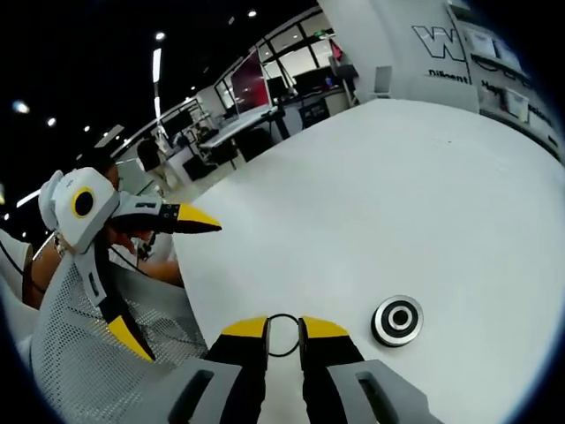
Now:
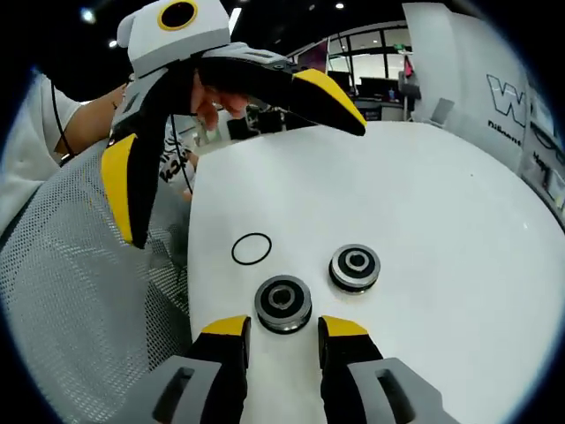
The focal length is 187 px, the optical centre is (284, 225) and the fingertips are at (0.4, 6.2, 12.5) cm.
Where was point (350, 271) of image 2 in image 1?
[394, 331]
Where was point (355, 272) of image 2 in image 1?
[398, 331]
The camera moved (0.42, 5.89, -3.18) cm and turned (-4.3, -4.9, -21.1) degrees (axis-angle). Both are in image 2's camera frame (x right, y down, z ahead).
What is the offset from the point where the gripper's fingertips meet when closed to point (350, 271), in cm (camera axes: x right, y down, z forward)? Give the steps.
In image 1: (394, 331)
Lens distortion: too large to triangulate
Depth ≈ 13.6 cm
Right of the camera ≈ 5.1 cm
Down from the camera ≈ 3.6 cm
Offset = (right, down, depth) − fingertips = (5.1, 3.6, 13.6) − (0.4, 6.2, 12.5) = (4.7, -2.6, 1.1) cm
Between the fingers? no
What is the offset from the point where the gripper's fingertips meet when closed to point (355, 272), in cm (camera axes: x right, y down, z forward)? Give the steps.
In image 1: (398, 331)
Lens distortion: too large to triangulate
Depth ≈ 13.4 cm
Right of the camera ≈ 5.4 cm
Down from the camera ≈ 3.6 cm
Offset = (right, down, depth) − fingertips = (5.4, 3.6, 13.4) − (0.4, 6.2, 12.5) = (5.0, -2.6, 0.9) cm
Between the fingers? no
